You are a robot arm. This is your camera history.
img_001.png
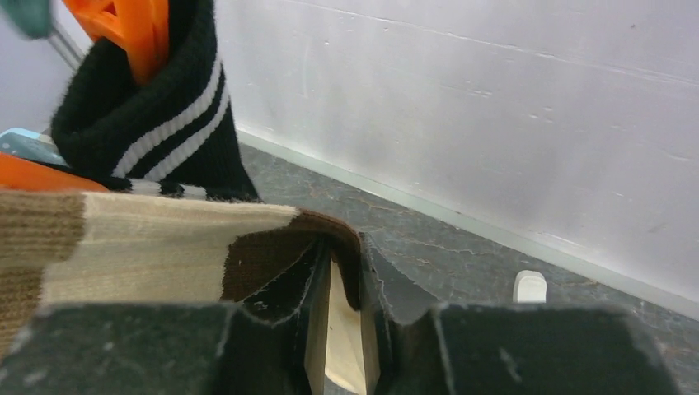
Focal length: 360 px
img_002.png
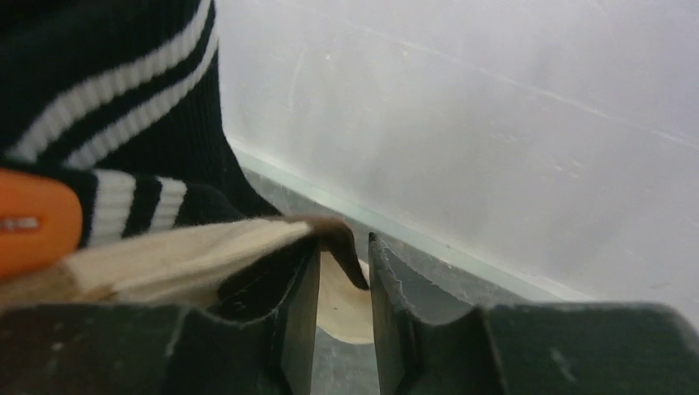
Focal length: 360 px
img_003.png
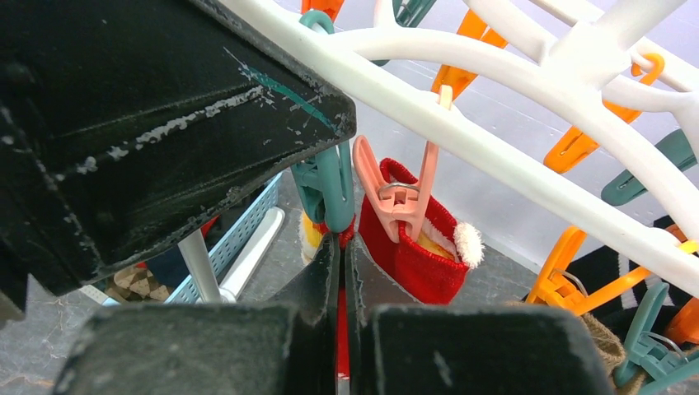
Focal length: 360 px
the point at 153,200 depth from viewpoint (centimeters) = 7.9
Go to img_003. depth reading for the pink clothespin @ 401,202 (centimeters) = 14.2
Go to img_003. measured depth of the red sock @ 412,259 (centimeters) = 15.1
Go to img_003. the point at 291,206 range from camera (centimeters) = 63.3
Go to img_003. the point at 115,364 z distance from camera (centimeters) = 3.1
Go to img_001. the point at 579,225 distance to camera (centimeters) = 39.9
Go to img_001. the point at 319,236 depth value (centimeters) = 12.4
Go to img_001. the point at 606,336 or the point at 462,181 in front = point at 606,336
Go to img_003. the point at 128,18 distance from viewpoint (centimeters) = 6.5
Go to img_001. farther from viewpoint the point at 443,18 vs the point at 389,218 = point at 389,218
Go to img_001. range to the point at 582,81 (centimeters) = 28.4
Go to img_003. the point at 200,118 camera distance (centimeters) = 8.0
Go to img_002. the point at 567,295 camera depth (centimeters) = 41.5
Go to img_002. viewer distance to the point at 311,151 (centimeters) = 44.1
